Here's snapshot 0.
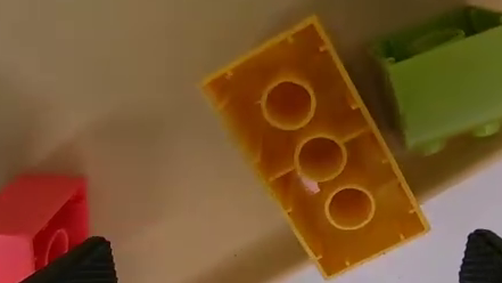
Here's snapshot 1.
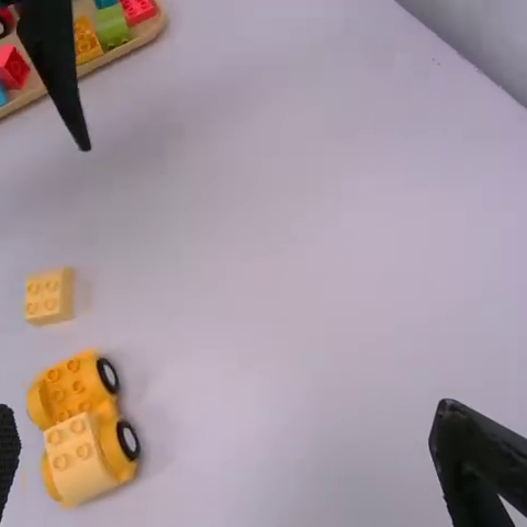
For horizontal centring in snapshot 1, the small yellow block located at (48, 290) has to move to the right.
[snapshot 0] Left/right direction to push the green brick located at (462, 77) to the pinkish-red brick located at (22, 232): left.
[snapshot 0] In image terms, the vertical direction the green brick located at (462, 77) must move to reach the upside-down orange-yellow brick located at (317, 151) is down.
